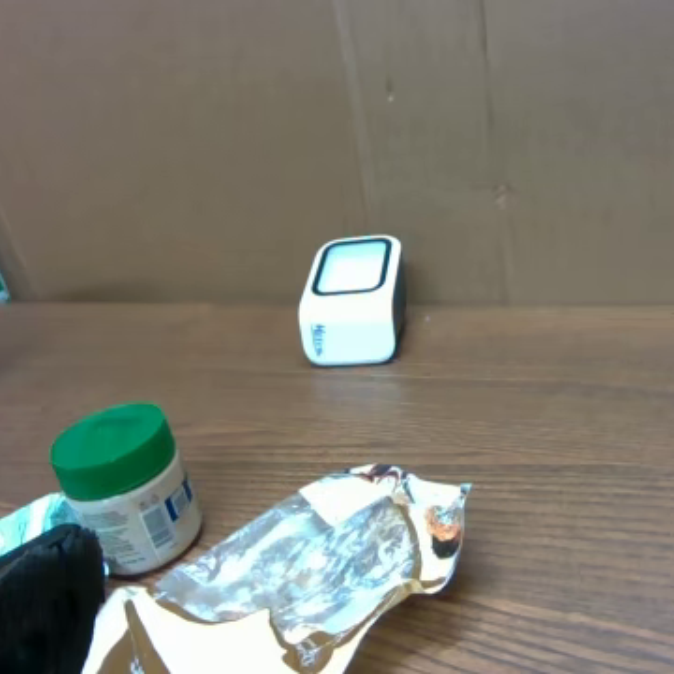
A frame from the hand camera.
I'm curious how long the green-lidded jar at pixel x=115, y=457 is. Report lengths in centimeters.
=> 9.9
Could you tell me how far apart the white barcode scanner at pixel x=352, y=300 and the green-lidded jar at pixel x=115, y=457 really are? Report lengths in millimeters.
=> 268
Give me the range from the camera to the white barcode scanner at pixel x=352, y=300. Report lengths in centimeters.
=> 55.1
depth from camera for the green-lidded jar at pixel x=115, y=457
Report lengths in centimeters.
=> 32.8
